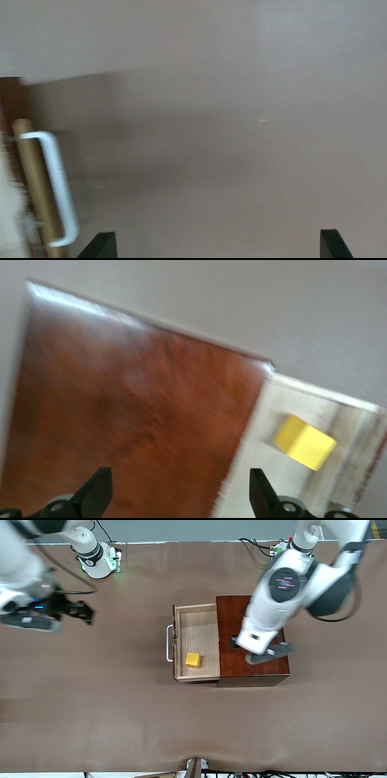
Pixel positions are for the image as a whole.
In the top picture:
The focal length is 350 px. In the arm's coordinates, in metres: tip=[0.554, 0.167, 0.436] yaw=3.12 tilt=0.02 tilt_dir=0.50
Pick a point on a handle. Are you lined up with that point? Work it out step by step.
Handle: at (53, 181)
Spot straight below the gripper: (237, 113)
Offset right in the picture ≈ -0.260 m
Offset up in the picture ≈ -0.077 m
Picture right, in the arm's axes = (cos(yaw), sin(yaw)) = (cos(3.12), sin(3.12)) = (-1.000, 0.022)
Picture up, in the arm's axes = (-sin(yaw), cos(yaw)) = (-0.022, -1.000)
Move = offset right × picture right + offset up × picture up = -0.260 × (-1.000, 0.022) + (-0.077) × (-0.022, -1.000) = (0.262, 0.071) m
New position = tip + move = (0.554, 0.167) + (0.262, 0.071) = (0.816, 0.238) m
Length of the move = √(0.262² + 0.071²) = 0.271 m
Lined up (within 0.02 m)? 0.271 ≥ 0.02, so no
